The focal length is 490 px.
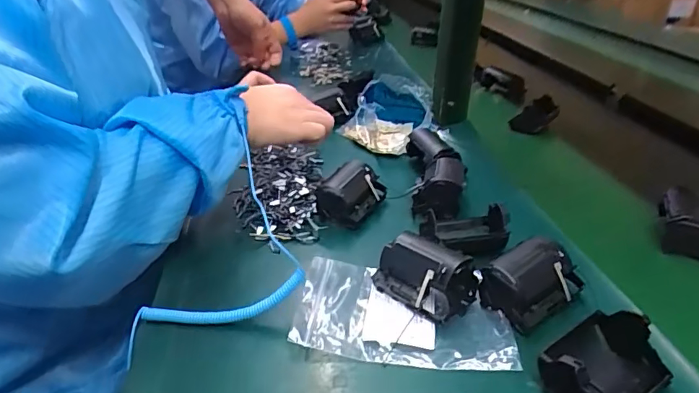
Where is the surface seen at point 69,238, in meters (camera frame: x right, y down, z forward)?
(-0.182, 0.027, 0.318)

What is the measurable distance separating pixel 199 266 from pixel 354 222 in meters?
0.15

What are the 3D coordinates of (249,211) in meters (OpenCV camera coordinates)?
(-0.102, 0.015, 0.497)

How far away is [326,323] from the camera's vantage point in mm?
353

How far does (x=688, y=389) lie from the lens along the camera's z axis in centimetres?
29.4

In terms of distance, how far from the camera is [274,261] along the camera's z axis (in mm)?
430

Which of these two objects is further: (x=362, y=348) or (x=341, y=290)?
(x=341, y=290)

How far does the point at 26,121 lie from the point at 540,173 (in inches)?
22.88

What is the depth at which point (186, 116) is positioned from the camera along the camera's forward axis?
16.21 inches

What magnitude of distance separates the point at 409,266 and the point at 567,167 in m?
0.38

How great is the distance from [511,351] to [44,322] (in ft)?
1.21

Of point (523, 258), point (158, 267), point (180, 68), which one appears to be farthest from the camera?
point (180, 68)

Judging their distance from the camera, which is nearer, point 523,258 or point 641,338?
point 641,338

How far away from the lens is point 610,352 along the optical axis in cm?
31.4

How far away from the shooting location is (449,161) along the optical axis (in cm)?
50.8

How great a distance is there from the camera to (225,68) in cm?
95.2

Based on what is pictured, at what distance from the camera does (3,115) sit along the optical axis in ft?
0.93

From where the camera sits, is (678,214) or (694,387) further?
(678,214)

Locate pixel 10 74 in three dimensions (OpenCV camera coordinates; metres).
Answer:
(-0.201, -0.073, 0.290)

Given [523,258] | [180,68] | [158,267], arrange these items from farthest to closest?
[180,68] → [158,267] → [523,258]

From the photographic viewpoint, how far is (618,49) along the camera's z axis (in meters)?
1.42

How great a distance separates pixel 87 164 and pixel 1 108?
57 millimetres

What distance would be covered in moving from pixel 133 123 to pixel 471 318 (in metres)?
0.30
